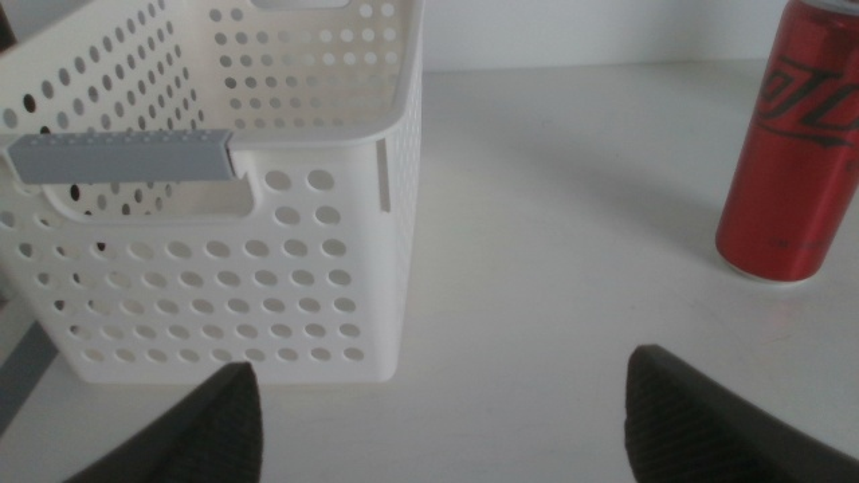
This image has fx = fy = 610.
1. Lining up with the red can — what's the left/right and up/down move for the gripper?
0.170 metres right; 0.002 metres up.
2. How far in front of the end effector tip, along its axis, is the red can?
0.181 metres.
